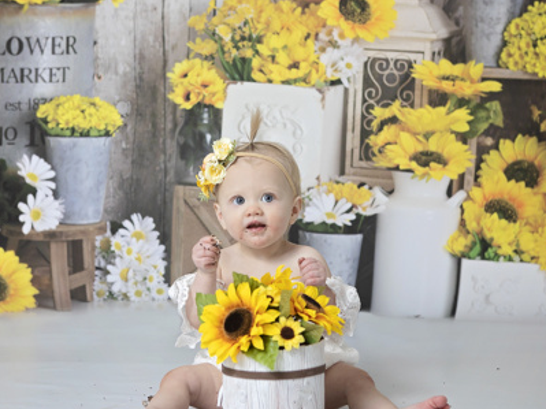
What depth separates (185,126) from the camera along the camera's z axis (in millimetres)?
3709

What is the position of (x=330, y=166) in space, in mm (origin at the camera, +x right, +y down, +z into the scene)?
(191, -127, 3652)

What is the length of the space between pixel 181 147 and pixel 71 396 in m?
1.35

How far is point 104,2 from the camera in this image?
3.77 metres

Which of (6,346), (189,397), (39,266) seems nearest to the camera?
(189,397)

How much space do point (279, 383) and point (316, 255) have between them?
0.42 metres

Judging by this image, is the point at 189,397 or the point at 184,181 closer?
the point at 189,397

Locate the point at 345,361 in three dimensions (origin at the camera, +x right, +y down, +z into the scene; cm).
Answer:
(16, 35, 243)

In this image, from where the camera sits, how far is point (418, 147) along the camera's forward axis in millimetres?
3542

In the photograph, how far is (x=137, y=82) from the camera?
3.79 meters

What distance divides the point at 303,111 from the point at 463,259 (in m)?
0.70

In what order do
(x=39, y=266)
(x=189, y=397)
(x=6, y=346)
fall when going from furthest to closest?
(x=39, y=266) → (x=6, y=346) → (x=189, y=397)

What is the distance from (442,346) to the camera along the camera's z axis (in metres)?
3.17

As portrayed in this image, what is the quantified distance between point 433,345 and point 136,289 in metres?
1.06

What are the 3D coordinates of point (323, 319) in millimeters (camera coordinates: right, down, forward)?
(98, 223, 2129)

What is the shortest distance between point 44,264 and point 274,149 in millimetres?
1448

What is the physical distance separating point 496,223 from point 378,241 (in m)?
0.38

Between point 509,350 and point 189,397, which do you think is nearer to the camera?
point 189,397

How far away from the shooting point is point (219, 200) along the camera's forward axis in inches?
92.2

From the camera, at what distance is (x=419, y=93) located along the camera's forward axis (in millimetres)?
3634

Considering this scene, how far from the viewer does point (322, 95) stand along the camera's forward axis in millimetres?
3525

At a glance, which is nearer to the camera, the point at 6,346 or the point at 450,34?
the point at 6,346

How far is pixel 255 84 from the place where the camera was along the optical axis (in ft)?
11.7
